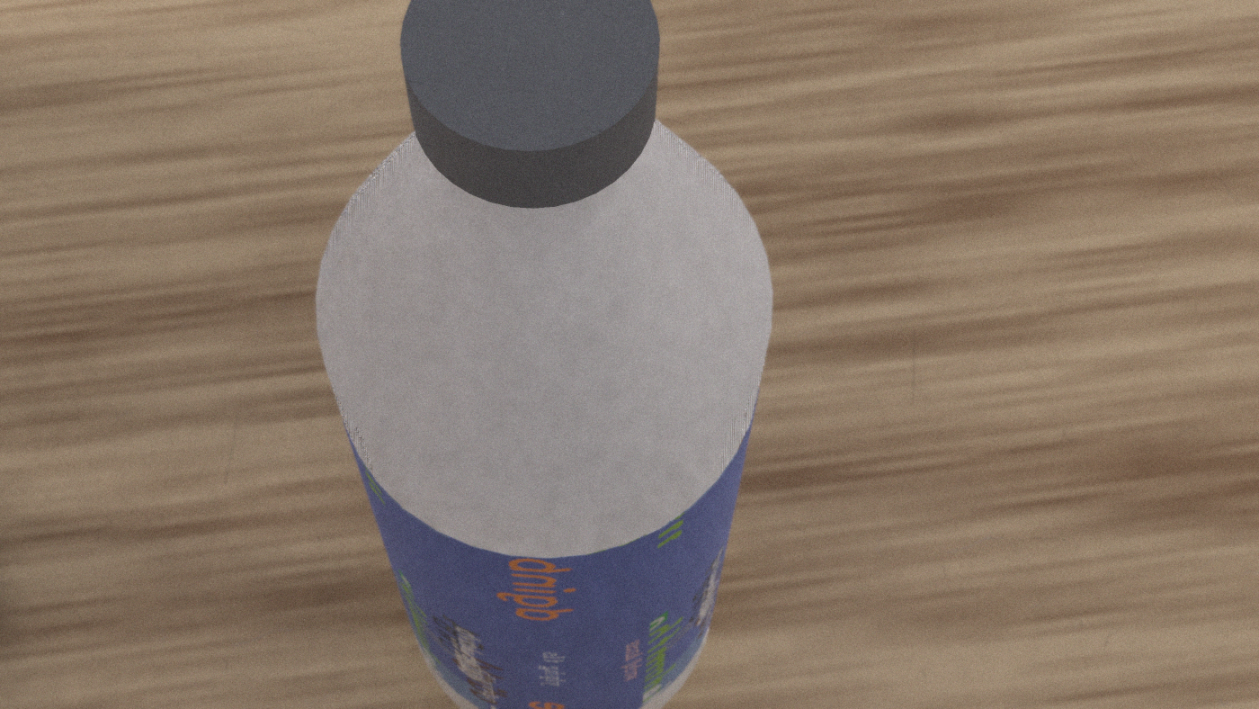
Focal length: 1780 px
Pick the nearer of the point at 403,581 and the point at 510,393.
the point at 510,393

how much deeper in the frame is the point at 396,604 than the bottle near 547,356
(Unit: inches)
6.6 inches

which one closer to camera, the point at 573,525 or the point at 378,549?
the point at 573,525

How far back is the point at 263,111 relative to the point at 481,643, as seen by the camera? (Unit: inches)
5.1 inches

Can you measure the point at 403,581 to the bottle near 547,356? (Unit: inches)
4.3 inches

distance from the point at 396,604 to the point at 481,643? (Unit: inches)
3.2 inches

